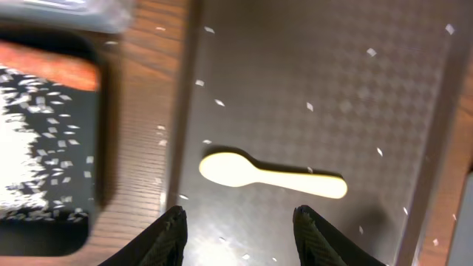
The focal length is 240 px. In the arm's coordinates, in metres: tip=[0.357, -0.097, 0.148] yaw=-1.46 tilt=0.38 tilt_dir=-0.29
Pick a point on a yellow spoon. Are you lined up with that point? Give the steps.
Yellow spoon: at (225, 167)
Where the gripper would land: (214, 150)
Gap right in the picture: about 0.010 m
Gap up in the picture: about -0.016 m
Picture right, in the arm's axes = (cos(yaw), sin(yaw)) = (cos(-1.46), sin(-1.46)) = (0.111, -0.994)
Picture up, in the arm's axes = (-sin(yaw), cos(yaw)) = (0.994, 0.111)
Move = gap right * picture right + gap up * picture up = 0.010 * (0.111, -0.994) + (-0.016) * (0.994, 0.111) = (-0.015, -0.012) m
Goal = tip + move = (0.357, -0.097) + (-0.015, -0.012) = (0.342, -0.109) m
Length of the move = sqrt((-0.015)^2 + (-0.012)^2) = 0.019 m
Lined up (within 0.02 m)? 0.019 < 0.02, so yes
